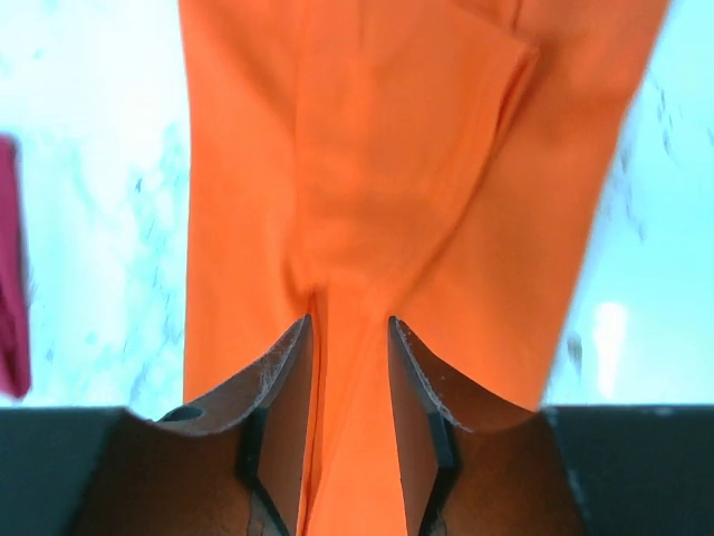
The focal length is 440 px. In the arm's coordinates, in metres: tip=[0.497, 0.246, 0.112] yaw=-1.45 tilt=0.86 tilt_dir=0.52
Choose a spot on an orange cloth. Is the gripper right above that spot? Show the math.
Orange cloth: pixel (403, 156)
Where the gripper would land: (419, 293)
Offset right in the picture ≈ -0.008 m
Offset up in the picture ≈ 0.070 m
Picture right, in the arm's axes = (cos(yaw), sin(yaw)) = (cos(-1.45), sin(-1.45)) = (0.121, -0.993)
Picture up, in the arm's axes = (-sin(yaw), cos(yaw)) = (0.993, 0.121)
Move = offset right × picture right + offset up × picture up = -0.008 × (0.121, -0.993) + 0.070 × (0.993, 0.121) = (0.069, 0.016) m
Goal = tip + move = (0.497, 0.246) + (0.069, 0.016) = (0.566, 0.262) m
Distance to move = √(0.069² + 0.016²) = 0.071 m
Lined up (within 0.02 m)? 0.071 ≥ 0.02, so no
